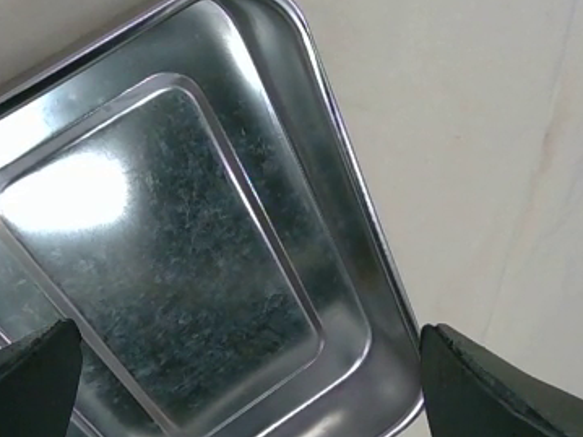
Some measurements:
| the surface at [18, 276] depth from viewpoint (cm) | 24.5 |
| the surface at [301, 28] depth (from camera) (cm) | 21.2 |
| the surface at [208, 72] camera depth (cm) | 24.9 |
| the surface at [125, 244] observed depth (cm) | 26.1 |
| farther-by the surface at [91, 302] vs the surface at [67, 348] (cm) | 12.7 |
